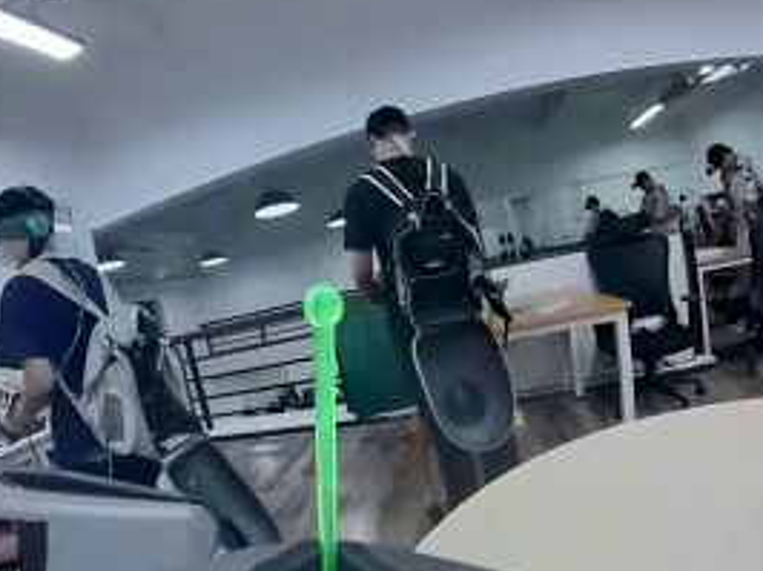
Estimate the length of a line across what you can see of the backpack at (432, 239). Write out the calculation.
True span: about 28.7 cm
Edge pixels: (391, 250), (472, 230)
Span in the image = sqrt((472 - 391)^2 + (250 - 230)^2) = 83 px
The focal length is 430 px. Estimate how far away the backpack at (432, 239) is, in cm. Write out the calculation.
Depth = focal length * true span / span in the image = 430 * 28.7 / 83 = 148.7 cm
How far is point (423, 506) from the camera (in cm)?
182.6
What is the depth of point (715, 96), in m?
3.483
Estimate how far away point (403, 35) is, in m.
2.602
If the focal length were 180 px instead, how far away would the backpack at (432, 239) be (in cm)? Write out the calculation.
Depth = focal length * true span / span in the image = 180 * 28.7 / 83 = 62.2 cm
